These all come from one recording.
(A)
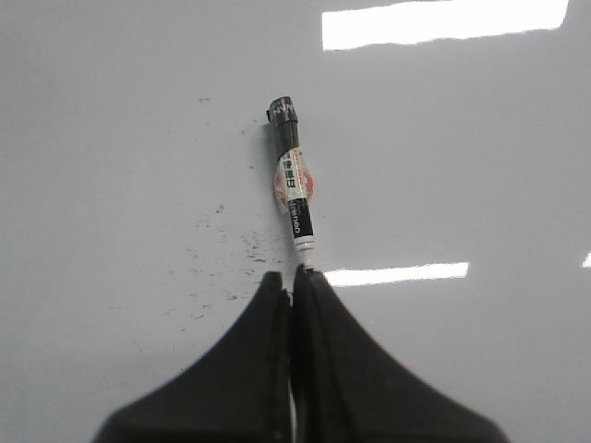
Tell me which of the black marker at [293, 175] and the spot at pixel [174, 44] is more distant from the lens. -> spot at pixel [174, 44]
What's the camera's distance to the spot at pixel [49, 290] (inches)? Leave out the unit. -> 13.1
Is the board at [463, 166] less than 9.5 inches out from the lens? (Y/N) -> N.
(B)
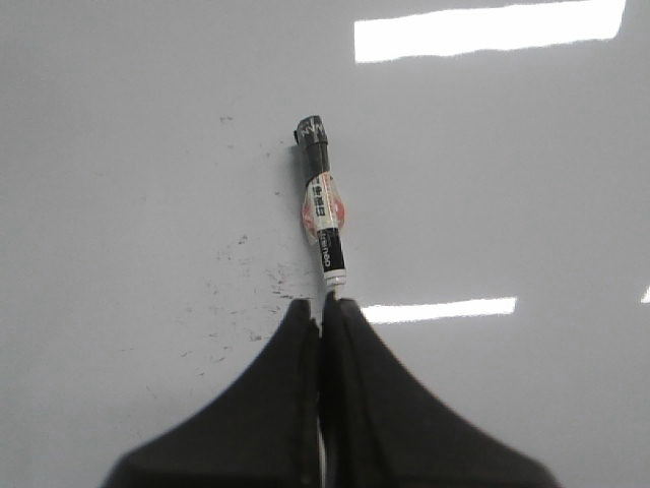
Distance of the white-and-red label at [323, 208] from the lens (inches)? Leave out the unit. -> 12.9
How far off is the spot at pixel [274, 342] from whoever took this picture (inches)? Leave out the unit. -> 3.9
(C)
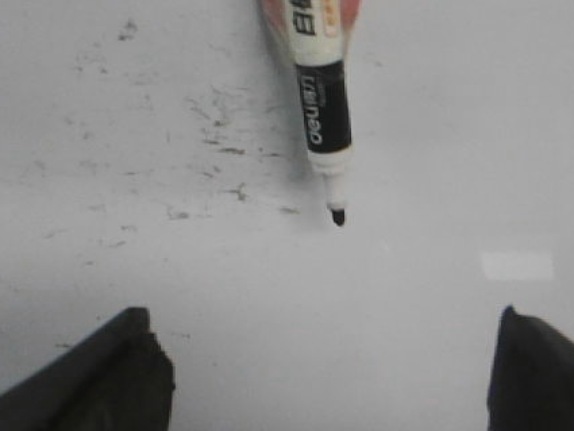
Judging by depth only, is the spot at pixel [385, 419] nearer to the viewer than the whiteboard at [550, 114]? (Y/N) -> N.
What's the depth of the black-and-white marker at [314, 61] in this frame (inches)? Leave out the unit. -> 7.4
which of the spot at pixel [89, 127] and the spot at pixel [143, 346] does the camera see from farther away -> spot at pixel [89, 127]
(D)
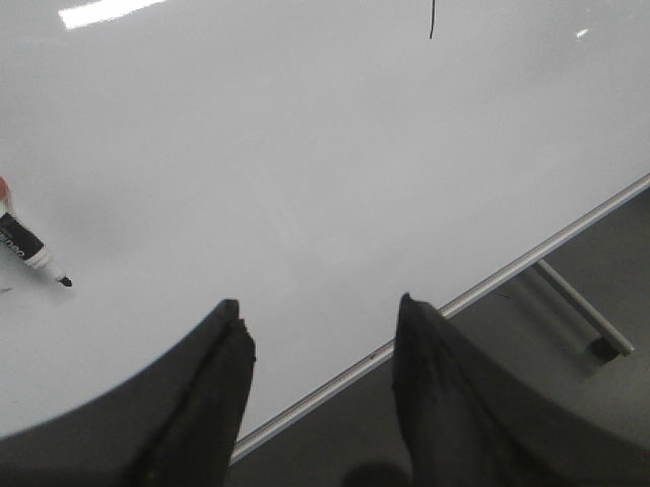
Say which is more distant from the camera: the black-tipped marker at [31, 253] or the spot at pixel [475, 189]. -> spot at pixel [475, 189]
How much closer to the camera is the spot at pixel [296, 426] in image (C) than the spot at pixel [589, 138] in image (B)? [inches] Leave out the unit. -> 2.5
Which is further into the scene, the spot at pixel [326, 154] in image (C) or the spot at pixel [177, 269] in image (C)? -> spot at pixel [177, 269] in image (C)
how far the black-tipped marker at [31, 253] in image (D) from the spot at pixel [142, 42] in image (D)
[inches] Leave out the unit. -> 5.6
